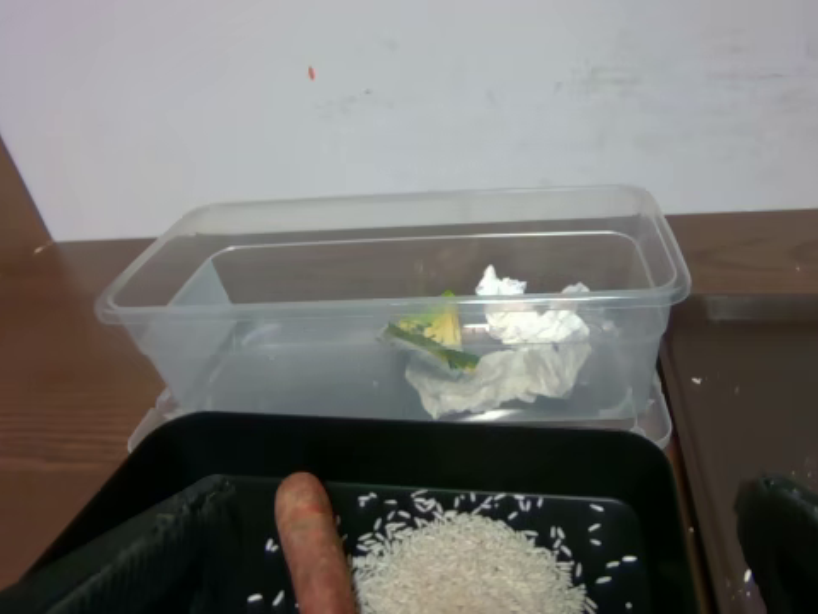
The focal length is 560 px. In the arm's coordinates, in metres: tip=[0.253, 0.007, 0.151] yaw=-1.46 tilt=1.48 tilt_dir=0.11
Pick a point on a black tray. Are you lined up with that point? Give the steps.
Black tray: at (568, 466)
Going straight down, the gripper lands: below the picture
Gap right in the picture ~ 0.038 m
Gap up in the picture ~ 0.138 m
Picture right, in the arm's axes = (cos(yaw), sin(yaw)) = (cos(-1.46), sin(-1.46)) = (0.111, -0.994)
Picture up, in the arm's axes = (-sin(yaw), cos(yaw)) = (0.994, 0.111)
Move = gap right * picture right + gap up * picture up = 0.038 * (0.111, -0.994) + 0.138 * (0.994, 0.111) = (0.141, -0.022) m
Goal = tip + move = (0.253, 0.007) + (0.141, -0.022) = (0.394, -0.015) m
Distance to move = sqrt(0.141**2 + (-0.022)**2) = 0.143 m
Lined up (within 0.02 m)? 0.143 >= 0.02, so no
